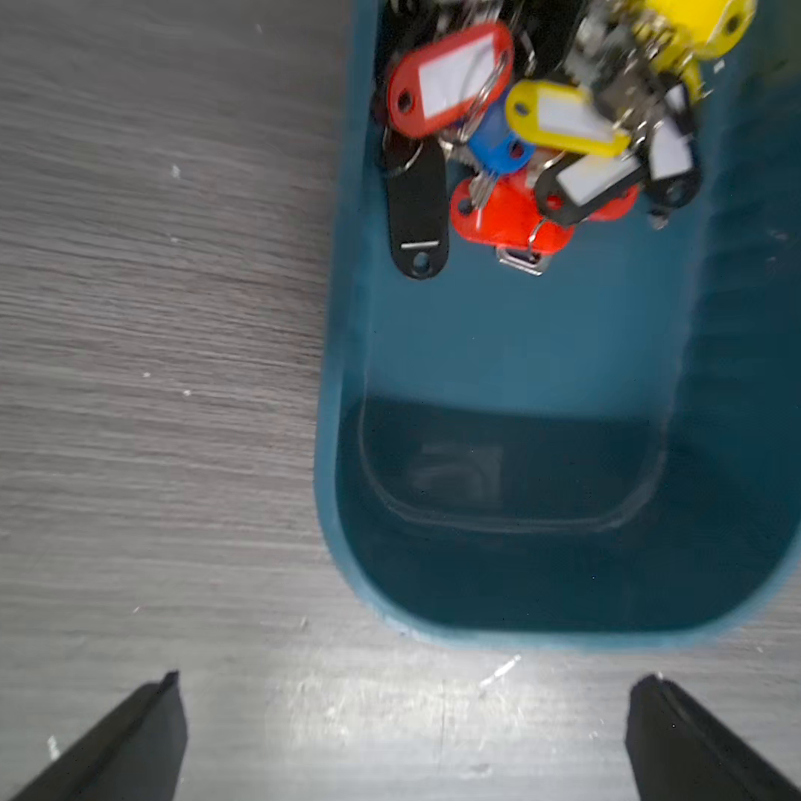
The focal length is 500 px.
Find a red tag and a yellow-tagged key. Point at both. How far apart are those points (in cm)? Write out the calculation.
Red tag: at (451, 69), depth ≈ 16.1 cm
Yellow-tagged key: at (555, 119), depth ≈ 17.8 cm
Gap in the image plane ≈ 4.0 cm
Depth gap = 17.8 − 16.1 = 1.7 cm
Straight-line distance = √(gap in the image plane² + depth gap²) = √(4.0² + 1.7²) = 4.3 cm
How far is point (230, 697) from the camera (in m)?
0.206
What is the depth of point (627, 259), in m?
0.208
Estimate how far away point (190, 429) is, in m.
0.187
